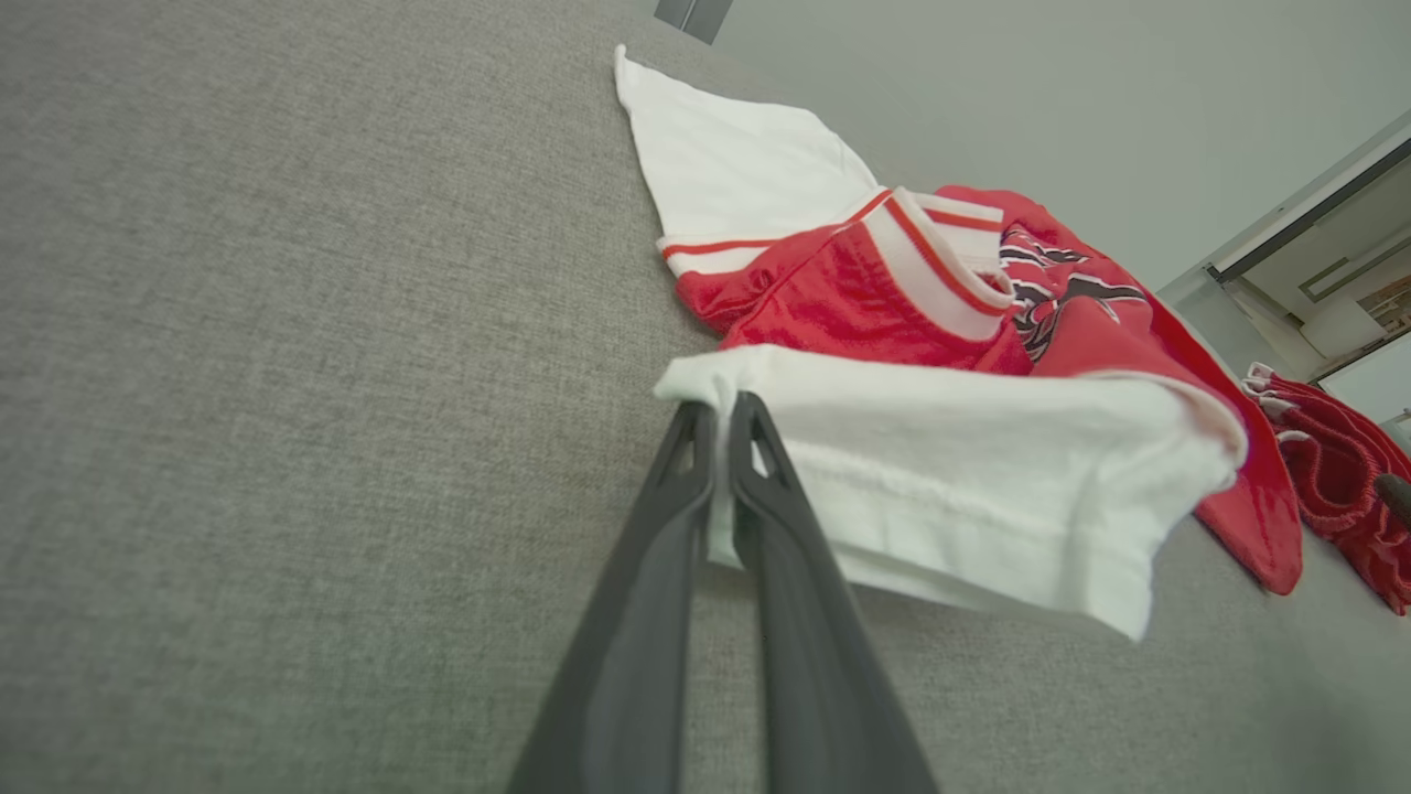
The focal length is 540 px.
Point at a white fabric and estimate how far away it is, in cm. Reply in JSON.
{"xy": [1001, 486], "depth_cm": 11.6}
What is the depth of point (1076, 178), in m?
0.809
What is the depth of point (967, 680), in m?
0.146
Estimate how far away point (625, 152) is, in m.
0.199
